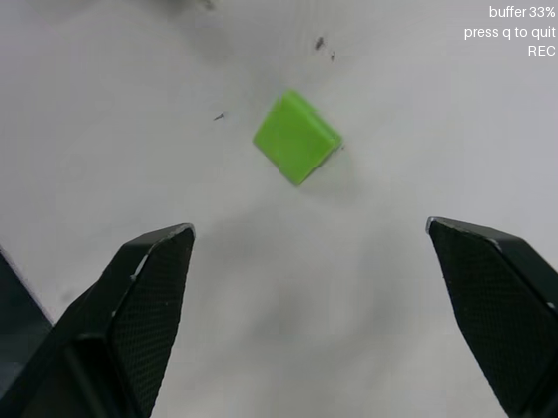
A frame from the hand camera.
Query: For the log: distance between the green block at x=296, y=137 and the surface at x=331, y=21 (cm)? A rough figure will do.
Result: The distance of the green block at x=296, y=137 from the surface at x=331, y=21 is about 7cm.
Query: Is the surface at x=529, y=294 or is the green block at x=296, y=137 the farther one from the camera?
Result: Looking at the surface at x=529, y=294 and the green block at x=296, y=137, the one further back is the green block at x=296, y=137.
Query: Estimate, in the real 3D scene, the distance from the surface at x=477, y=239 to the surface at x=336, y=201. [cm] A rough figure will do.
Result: A string stretched from the surface at x=477, y=239 to the surface at x=336, y=201 would measure 8cm.
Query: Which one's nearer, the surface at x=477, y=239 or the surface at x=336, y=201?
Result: The nearer to the camera, of the surface at x=477, y=239 and the surface at x=336, y=201, is the surface at x=477, y=239.
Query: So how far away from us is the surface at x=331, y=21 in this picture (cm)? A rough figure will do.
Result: From where the picture was taken, the surface at x=331, y=21 is about 17cm away.
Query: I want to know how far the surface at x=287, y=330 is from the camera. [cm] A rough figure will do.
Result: The surface at x=287, y=330 lies at roughly 14cm from the camera.
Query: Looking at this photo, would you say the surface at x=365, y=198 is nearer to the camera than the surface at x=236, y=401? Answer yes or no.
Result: No.
